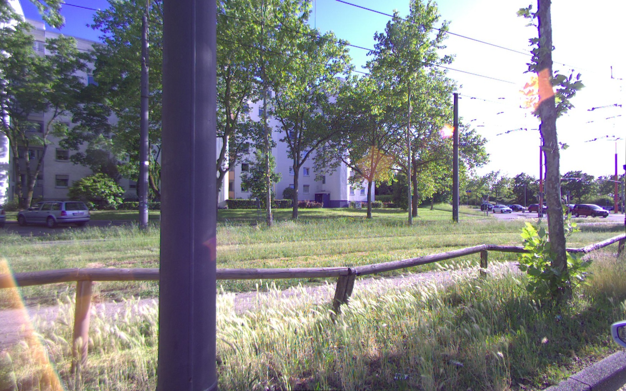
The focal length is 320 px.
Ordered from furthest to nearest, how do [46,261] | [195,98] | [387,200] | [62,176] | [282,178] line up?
[387,200]
[282,178]
[62,176]
[46,261]
[195,98]

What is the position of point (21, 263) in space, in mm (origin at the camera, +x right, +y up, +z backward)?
(-5657, -1209, -6175)

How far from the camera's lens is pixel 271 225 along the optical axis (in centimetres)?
1491

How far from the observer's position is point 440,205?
5926 cm

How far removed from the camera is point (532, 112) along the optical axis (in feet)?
15.1

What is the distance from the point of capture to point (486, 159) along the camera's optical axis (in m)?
32.0

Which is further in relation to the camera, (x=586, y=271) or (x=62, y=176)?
(x=62, y=176)

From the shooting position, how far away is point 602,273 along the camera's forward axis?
5.07m

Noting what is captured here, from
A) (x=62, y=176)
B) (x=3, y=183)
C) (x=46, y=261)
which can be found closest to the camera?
(x=46, y=261)

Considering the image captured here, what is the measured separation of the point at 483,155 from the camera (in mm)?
33592

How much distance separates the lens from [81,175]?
35.8m

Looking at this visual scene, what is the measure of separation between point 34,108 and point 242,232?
2753 cm

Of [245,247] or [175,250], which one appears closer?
[175,250]

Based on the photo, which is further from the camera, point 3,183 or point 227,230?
point 3,183

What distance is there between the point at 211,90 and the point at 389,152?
120ft

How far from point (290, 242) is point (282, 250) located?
1738 mm

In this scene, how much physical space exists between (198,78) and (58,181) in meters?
43.0

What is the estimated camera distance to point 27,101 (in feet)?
77.7

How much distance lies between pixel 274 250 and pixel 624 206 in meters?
28.1

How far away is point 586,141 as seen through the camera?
20.7m

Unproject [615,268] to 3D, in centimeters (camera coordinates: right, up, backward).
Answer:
(483, -110, -517)

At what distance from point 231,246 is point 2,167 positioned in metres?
33.8

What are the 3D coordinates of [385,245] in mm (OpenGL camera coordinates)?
(2143, -1395, -9779)
